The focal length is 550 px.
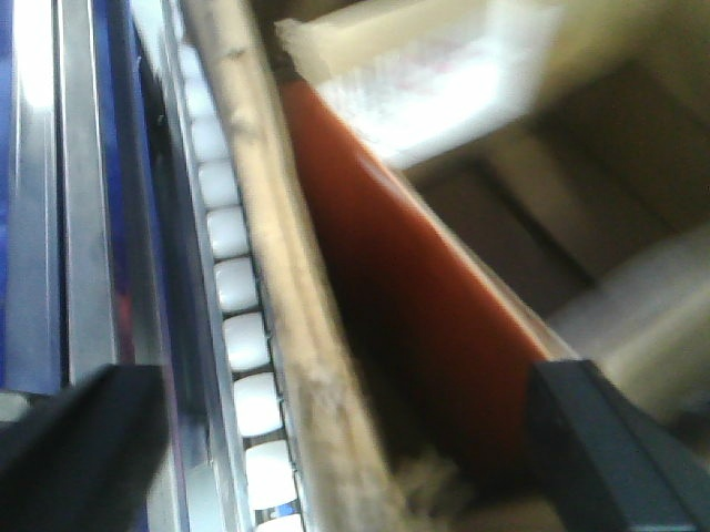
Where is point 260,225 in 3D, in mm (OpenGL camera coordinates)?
(-18, 4, -122)

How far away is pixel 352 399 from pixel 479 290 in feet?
0.243

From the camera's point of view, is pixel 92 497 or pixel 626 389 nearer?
pixel 92 497

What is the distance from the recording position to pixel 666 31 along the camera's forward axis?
1.067 feet

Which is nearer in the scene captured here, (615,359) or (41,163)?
(615,359)

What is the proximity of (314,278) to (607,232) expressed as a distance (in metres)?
0.292

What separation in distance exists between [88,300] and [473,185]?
0.243m

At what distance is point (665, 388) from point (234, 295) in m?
0.219

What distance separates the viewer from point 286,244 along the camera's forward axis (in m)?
0.120

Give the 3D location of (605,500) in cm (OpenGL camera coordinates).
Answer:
(3.6, -3.5, -7.5)

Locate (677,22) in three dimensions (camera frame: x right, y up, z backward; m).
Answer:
(0.192, 0.126, -0.318)

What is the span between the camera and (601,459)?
0.259ft

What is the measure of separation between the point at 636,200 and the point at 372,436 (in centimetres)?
32.8

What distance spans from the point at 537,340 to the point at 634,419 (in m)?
0.067

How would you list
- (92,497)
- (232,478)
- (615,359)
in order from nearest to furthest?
(92,497) < (615,359) < (232,478)

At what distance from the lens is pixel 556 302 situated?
32.8 centimetres

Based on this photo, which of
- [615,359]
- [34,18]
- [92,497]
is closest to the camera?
[92,497]

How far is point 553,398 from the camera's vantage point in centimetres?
9.4

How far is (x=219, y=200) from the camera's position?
360 millimetres

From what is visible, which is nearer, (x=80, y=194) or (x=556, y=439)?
(x=556, y=439)

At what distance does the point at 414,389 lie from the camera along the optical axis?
283mm

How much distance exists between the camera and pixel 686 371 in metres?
0.200

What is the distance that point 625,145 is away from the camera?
0.360 m
